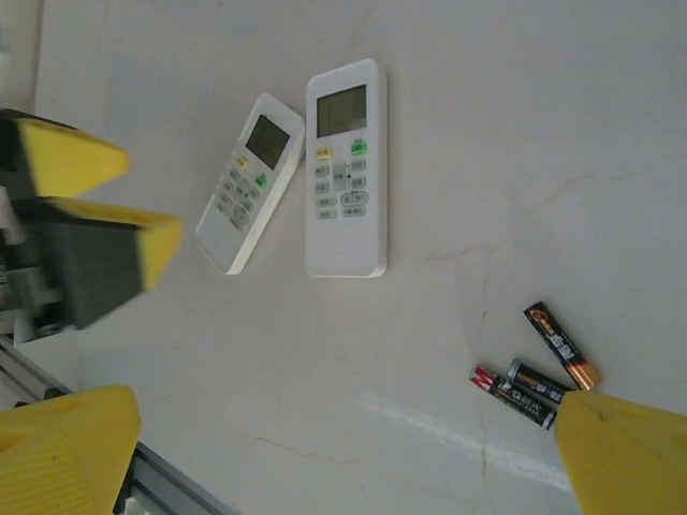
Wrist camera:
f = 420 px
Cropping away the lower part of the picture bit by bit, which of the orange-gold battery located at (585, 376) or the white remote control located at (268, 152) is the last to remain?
the white remote control

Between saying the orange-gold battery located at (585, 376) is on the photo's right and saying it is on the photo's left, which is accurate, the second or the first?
the first

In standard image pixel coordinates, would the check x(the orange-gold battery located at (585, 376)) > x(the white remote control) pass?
yes

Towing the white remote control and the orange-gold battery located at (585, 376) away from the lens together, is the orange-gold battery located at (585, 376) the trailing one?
yes

